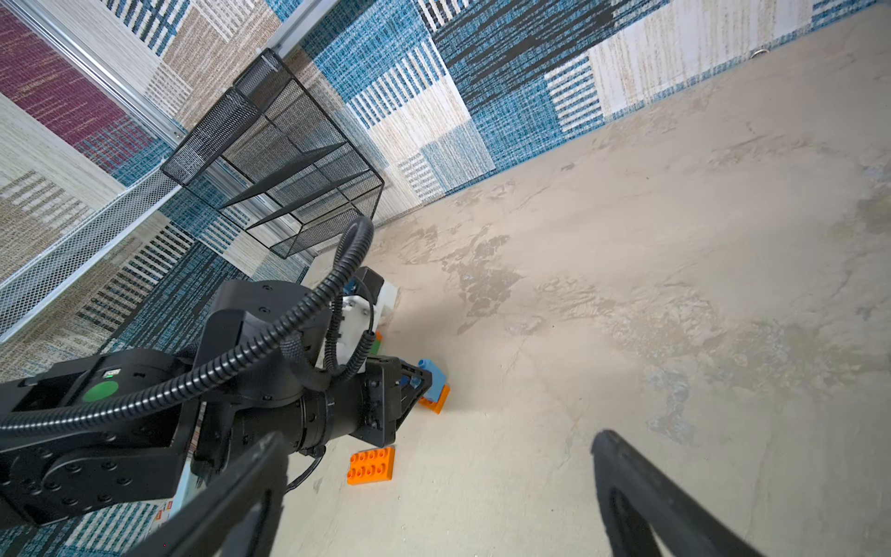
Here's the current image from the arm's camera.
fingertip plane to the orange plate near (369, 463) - 0.186 m
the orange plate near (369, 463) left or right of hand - Left
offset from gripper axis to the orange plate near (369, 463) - 0.089 m left, 0.275 m down
